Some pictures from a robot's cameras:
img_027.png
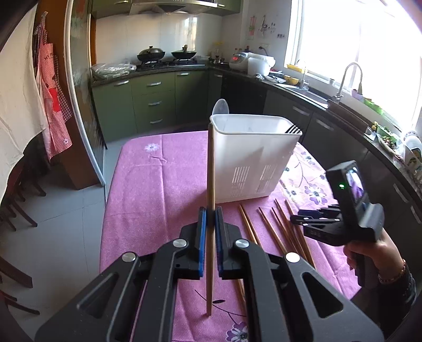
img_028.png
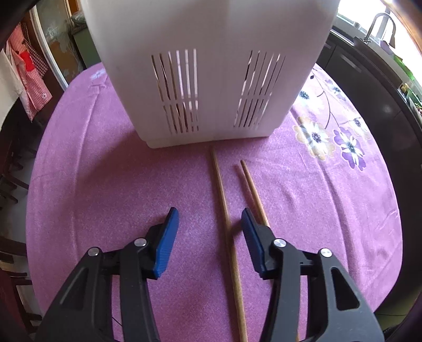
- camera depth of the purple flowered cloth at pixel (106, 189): 0.132 m.
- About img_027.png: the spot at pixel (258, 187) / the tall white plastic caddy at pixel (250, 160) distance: 0.078 m.
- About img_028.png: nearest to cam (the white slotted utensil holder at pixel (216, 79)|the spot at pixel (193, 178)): The white slotted utensil holder at pixel (216, 79).
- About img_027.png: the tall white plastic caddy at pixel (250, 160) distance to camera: 0.241 m.
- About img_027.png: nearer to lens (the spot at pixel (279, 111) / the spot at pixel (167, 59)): The spot at pixel (279, 111).
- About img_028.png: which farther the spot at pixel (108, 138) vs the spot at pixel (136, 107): The spot at pixel (108, 138).
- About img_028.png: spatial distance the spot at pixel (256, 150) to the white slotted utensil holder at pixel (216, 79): 0.087 m.
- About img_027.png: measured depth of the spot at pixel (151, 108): 1.582 m.
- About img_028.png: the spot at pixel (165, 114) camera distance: 0.109 m.
